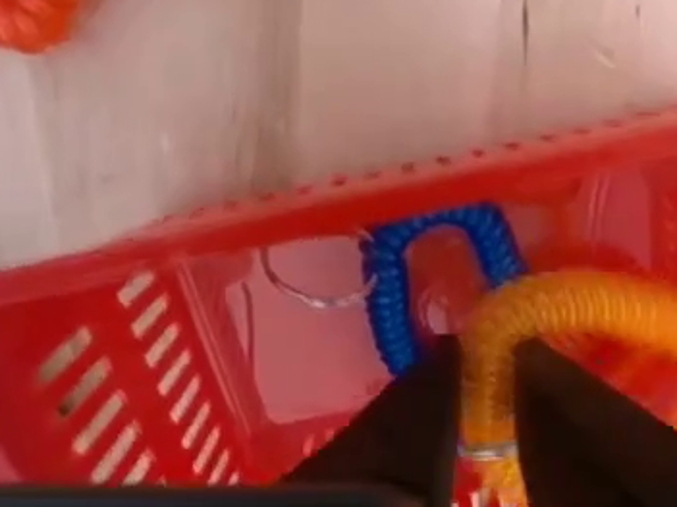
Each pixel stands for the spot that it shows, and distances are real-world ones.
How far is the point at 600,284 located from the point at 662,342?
0.060 feet

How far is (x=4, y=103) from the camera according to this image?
0.14 m

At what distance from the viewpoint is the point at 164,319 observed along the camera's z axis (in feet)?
0.46

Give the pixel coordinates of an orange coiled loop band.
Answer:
(635, 319)

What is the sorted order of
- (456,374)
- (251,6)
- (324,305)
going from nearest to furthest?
(456,374), (251,6), (324,305)

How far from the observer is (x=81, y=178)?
5.52 inches

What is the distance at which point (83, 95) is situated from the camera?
134 millimetres

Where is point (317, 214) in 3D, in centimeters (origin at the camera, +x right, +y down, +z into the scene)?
(-0.2, -0.5, 8.2)

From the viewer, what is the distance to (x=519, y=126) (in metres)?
0.13

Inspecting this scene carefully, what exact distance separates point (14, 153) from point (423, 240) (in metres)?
0.09

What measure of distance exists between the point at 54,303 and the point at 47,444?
0.072 ft

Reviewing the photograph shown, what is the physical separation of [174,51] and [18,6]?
27mm

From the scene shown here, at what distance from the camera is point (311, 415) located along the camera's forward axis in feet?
0.53

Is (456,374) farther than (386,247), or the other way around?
(386,247)

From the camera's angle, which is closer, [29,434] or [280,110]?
[29,434]

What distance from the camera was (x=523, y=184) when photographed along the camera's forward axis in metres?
0.08

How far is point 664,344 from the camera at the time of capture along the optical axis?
0.369ft

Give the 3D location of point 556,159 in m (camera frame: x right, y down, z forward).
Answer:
(0.028, -0.012, 0.078)

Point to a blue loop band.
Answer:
(442, 268)
